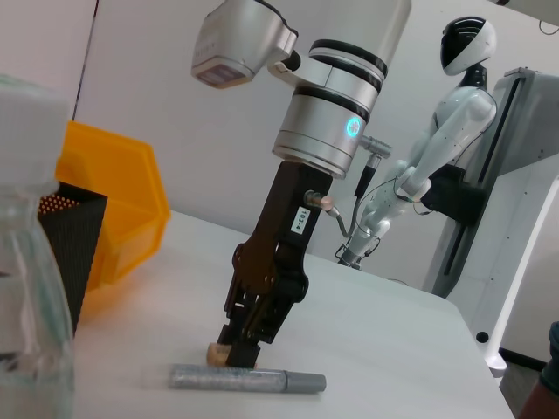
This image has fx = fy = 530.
(1) Could you tell me how far apart pixel (410, 360) and the eraser seen at (216, 352) really are (cm)?
Solution: 20
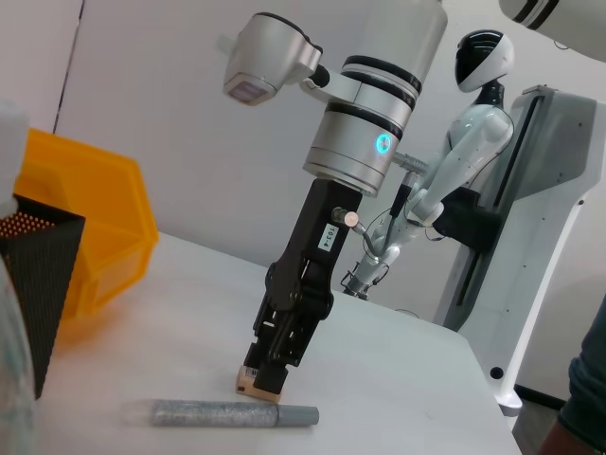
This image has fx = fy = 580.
(2) Could you tell me how far apart the small tan eraser seen at (248, 381) and pixel (321, 344) really are (cm)?
Solution: 15
